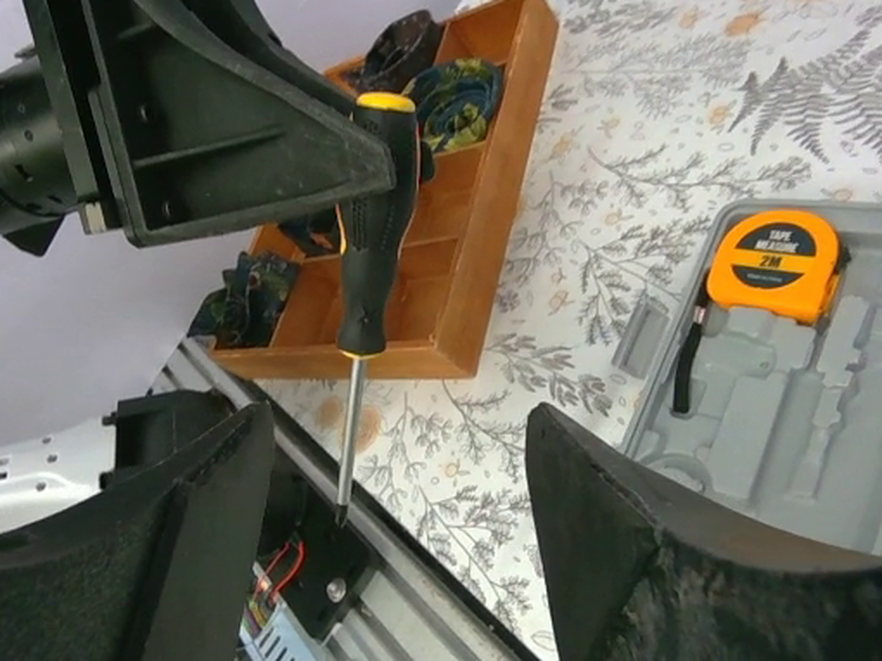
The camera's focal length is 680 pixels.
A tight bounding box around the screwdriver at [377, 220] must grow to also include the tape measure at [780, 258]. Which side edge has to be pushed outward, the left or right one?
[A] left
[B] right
[B]
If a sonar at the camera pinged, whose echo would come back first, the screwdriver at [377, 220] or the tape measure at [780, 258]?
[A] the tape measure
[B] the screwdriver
[B]
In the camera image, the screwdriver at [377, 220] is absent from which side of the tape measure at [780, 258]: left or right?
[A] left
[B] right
[B]
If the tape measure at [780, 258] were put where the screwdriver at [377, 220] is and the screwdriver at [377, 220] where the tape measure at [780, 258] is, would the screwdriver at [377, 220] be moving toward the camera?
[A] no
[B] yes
[A]
